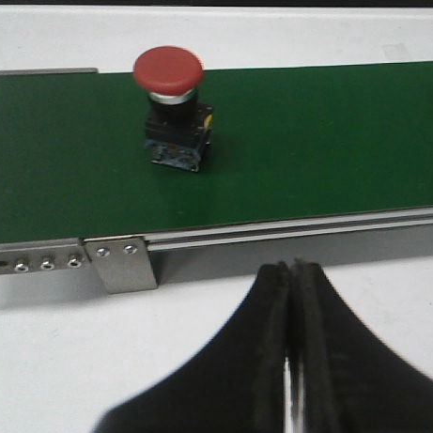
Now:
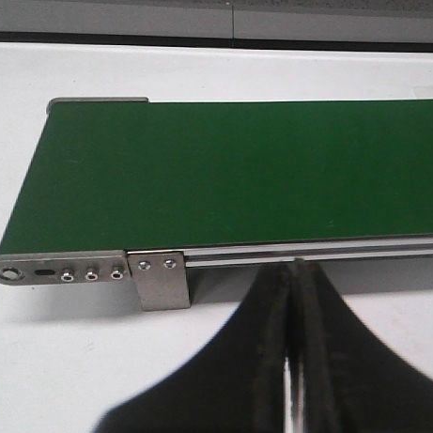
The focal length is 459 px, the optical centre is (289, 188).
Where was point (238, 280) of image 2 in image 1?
[205, 258]
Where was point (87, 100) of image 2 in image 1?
[32, 72]
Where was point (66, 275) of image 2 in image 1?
[19, 266]
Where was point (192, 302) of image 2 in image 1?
[159, 283]
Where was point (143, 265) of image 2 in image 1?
[101, 252]
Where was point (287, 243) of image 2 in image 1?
[254, 223]
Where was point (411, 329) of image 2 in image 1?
[381, 298]
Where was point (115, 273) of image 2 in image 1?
[73, 262]
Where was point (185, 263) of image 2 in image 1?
[147, 247]
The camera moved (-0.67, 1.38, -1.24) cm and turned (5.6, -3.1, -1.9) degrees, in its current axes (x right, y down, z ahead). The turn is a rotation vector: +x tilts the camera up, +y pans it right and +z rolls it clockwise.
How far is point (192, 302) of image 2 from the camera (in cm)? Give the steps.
Match in image 1: (159, 283)
Lens distortion: small
Without the rotation = (159, 283) rotated by (-5.6, 3.1, 1.9) degrees = (179, 325)
Parallax in y = 325 − 302 = 23 px
Pixels from centre = 325 − 188 = 137 px
Depth = (focal length × move down − pixels from centre × move ahead) / parallax = (459 × 1.38 − 137 × (-1.24)) / 23 = (633.42 − (-169.88)) / 23 = 803.3 / 23 = 34.9 cm
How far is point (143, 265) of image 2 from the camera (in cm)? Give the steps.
Match in image 1: (101, 252)
Lens distortion: small
Without the rotation = (101, 252) rotated by (-5.6, 3.1, 1.9) degrees = (124, 291)
Parallax in y = 291 − 265 = 26 px
Pixels from centre = 291 − 188 = 103 px
Depth = (focal length × move down − pixels from centre × move ahead) / parallax = (459 × 1.38 − 103 × (-1.24)) / 26 = (633.42 − (-127.72)) / 26 = 761.14 / 26 = 29.3 cm
